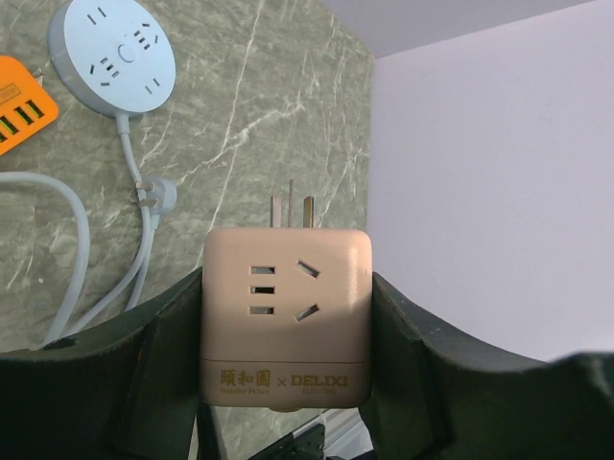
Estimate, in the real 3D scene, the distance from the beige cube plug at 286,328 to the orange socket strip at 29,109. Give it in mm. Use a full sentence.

The 3D distance between the beige cube plug at 286,328 and the orange socket strip at 29,109 comes to 270 millimeters.

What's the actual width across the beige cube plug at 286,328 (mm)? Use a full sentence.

The beige cube plug at 286,328 has a width of 52 millimeters.

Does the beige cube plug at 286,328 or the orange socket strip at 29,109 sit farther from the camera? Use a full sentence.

Of the beige cube plug at 286,328 and the orange socket strip at 29,109, the more distant from the viewpoint is the orange socket strip.

